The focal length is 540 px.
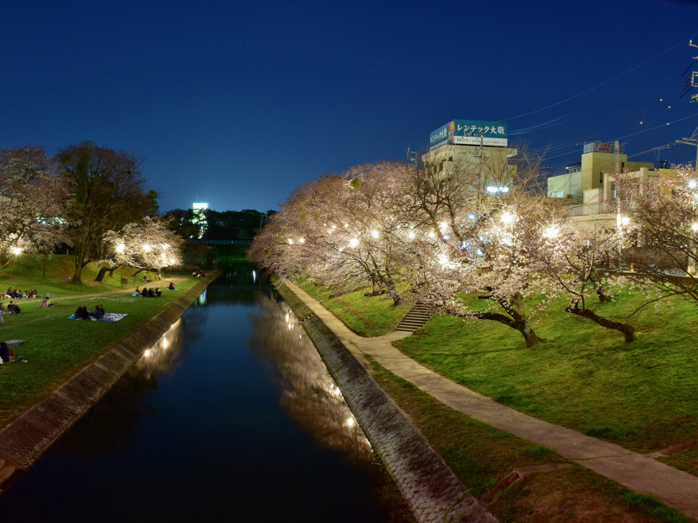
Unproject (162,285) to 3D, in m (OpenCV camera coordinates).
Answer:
(-22.49, 2.94, 65.65)

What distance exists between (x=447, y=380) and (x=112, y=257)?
51.9m

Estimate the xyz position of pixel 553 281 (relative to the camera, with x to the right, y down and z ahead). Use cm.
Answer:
(857, 82, 2244)

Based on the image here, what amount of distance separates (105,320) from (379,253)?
18.4m

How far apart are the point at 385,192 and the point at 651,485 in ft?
98.8

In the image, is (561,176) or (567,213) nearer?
(567,213)

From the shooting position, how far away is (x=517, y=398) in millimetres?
17847

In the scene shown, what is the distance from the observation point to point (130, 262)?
6053 centimetres

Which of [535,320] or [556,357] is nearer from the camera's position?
[556,357]

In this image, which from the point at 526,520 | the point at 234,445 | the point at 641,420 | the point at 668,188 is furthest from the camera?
the point at 668,188

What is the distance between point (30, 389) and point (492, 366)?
17.7 meters

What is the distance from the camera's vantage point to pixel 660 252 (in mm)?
17508

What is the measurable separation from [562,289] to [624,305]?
557cm

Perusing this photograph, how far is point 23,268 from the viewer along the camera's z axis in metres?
54.5

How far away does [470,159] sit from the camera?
79.0m

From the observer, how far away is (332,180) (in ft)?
205

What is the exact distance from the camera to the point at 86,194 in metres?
54.3

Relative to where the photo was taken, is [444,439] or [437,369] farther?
[437,369]

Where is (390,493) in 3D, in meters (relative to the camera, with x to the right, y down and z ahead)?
(1.13, 6.33, 14.71)

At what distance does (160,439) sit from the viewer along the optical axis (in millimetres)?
19249

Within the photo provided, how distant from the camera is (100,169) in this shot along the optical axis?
5372 centimetres

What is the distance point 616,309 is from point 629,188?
1909 cm

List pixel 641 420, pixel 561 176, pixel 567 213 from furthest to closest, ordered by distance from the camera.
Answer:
pixel 561 176, pixel 567 213, pixel 641 420
